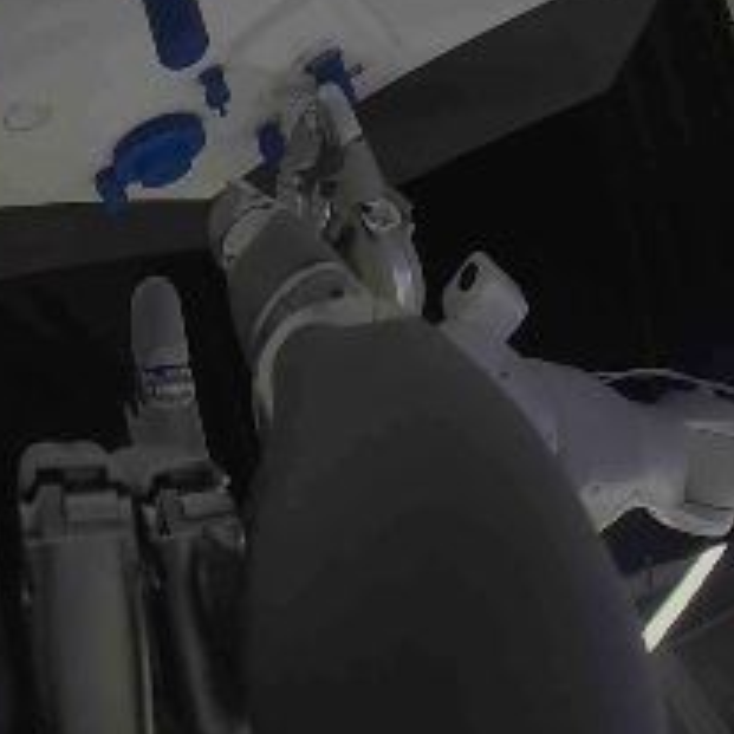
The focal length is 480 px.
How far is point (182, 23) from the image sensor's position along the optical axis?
4.58 inches

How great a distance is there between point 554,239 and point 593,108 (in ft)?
1.102

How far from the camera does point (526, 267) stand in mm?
1385

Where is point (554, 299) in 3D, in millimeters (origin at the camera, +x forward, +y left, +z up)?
(1363, -556, 160)

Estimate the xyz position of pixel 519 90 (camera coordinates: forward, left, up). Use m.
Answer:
(0.509, -0.181, 0.252)

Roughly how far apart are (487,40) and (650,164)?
1.171 m

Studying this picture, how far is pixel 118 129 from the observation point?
9.28 inches

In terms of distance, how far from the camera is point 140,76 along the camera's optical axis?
0.201 m

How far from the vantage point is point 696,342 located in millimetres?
1207

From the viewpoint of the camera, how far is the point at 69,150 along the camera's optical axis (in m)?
0.226

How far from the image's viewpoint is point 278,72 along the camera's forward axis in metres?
0.253

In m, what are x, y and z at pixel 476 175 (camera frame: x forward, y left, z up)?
(1.384, -0.337, 0.456)

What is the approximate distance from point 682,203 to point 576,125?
353mm

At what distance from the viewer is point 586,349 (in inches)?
52.73

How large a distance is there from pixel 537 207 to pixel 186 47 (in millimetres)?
1397

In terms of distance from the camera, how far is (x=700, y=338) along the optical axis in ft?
3.941

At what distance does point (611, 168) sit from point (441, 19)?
1236 millimetres
